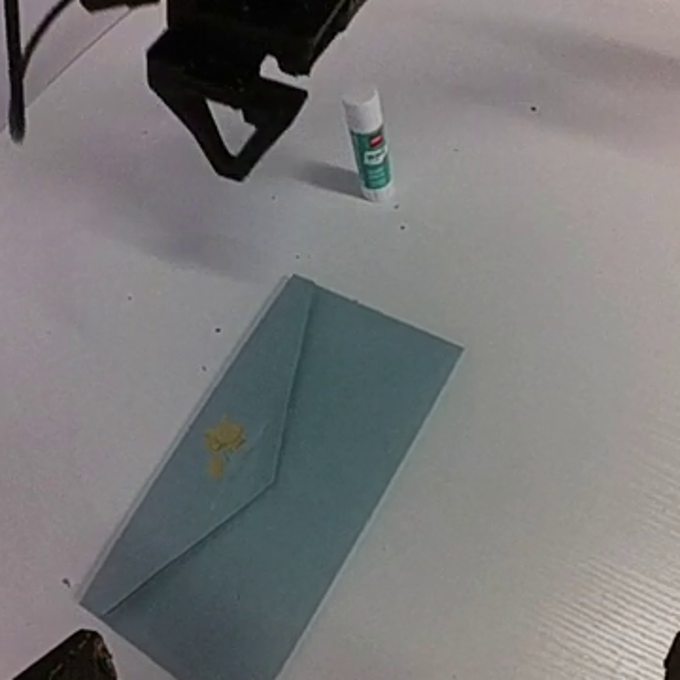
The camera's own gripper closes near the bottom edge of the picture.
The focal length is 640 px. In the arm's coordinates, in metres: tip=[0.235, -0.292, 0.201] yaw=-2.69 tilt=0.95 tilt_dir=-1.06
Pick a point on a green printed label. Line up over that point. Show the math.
Green printed label: pixel (373, 167)
Where the gripper would land: (430, 675)
Offset right in the image ≈ -0.029 m
Offset up in the image ≈ 0.282 m
Image right, in the arm's axes = (cos(yaw), sin(yaw)) = (cos(-2.69), sin(-2.69)) = (-0.900, -0.436)
Image up, in the arm's axes = (-sin(yaw), cos(yaw)) = (0.436, -0.900)
Move = offset right · image right + offset up · image up = -0.029 · (-0.900, -0.436) + 0.282 · (0.436, -0.900) = (0.149, -0.241) m
Target = tip + move = (0.235, -0.292) + (0.149, -0.241) = (0.384, -0.533) m
Length of the move = √(0.149² + (-0.241)²) = 0.283 m
Already lined up (within 0.02 m)? 0.283 ≥ 0.02, so no
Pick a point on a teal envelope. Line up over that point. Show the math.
Teal envelope: pixel (218, 573)
Where the gripper would land: (430, 675)
Offset right in the image ≈ -0.104 m
Offset up in the image ≈ 0.047 m
Image right, in the arm's axes = (cos(yaw), sin(yaw)) = (cos(-2.69), sin(-2.69)) = (-0.900, -0.436)
Image up, in the arm's axes = (-sin(yaw), cos(yaw)) = (0.436, -0.900)
Move = offset right · image right + offset up · image up = -0.104 · (-0.900, -0.436) + 0.047 · (0.436, -0.900) = (0.114, 0.003) m
Target = tip + move = (0.235, -0.292) + (0.114, 0.003) = (0.349, -0.289) m
Length of the move = √(0.114² + 0.003²) = 0.114 m
Already lined up (within 0.02 m)? 0.114 ≥ 0.02, so no
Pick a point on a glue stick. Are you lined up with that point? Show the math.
Glue stick: pixel (365, 121)
Where the gripper would land: (430, 675)
Offset right in the image ≈ -0.030 m
Offset up in the image ≈ 0.287 m
Image right, in the arm's axes = (cos(yaw), sin(yaw)) = (cos(-2.69), sin(-2.69)) = (-0.900, -0.436)
Image up, in the arm's axes = (-sin(yaw), cos(yaw)) = (0.436, -0.900)
Move = offset right · image right + offset up · image up = -0.030 · (-0.900, -0.436) + 0.287 · (0.436, -0.900) = (0.152, -0.245) m
Target = tip + move = (0.235, -0.292) + (0.152, -0.245) = (0.387, -0.537) m
Length of the move = √(0.152² + (-0.245)²) = 0.288 m
Lined up (within 0.02 m)? 0.288 ≥ 0.02, so no
